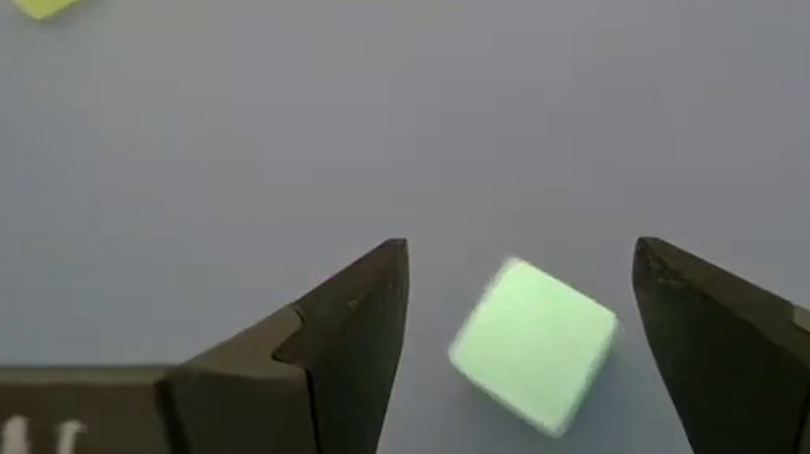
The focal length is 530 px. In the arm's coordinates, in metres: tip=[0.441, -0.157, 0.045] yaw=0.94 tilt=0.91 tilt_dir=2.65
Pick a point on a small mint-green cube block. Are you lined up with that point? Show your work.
Small mint-green cube block: at (533, 345)
Where the gripper would land if lowered straight down: (527, 286)
Error right in the picture ≈ 0.000 m
Error up in the picture ≈ -0.014 m
Picture right, in the arm's axes = (cos(yaw), sin(yaw)) = (cos(0.94), sin(0.94)) = (0.590, 0.808)
Picture up, in the arm's axes = (-sin(yaw), cos(yaw)) = (-0.808, 0.590)
Move = error right · picture right + error up · picture up = 0.000 · (0.590, 0.808) + (-0.014) · (-0.808, 0.590) = (0.011, -0.008) m
New position = tip + move = (0.441, -0.157) + (0.011, -0.008) = (0.452, -0.165) m
Distance to move = √(0.011² + (-0.008)²) = 0.014 m
Lined up (within 0.02 m)? 0.014 < 0.02, so yes
